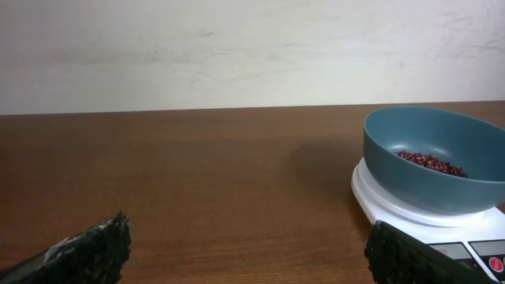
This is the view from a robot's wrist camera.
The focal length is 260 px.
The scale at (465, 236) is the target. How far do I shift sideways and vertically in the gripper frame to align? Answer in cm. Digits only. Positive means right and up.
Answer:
22.6, -13.5
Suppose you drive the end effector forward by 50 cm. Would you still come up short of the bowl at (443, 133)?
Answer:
no
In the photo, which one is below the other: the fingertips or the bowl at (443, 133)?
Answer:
the fingertips
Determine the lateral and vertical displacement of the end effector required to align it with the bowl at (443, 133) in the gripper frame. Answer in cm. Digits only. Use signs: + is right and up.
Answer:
26.4, -7.2
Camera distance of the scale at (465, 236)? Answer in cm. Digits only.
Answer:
26.8
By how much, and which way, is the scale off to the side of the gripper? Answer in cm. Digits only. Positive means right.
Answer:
22.6
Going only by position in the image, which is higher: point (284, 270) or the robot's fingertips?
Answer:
the robot's fingertips
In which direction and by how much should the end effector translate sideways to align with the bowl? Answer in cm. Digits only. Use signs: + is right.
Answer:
26.4
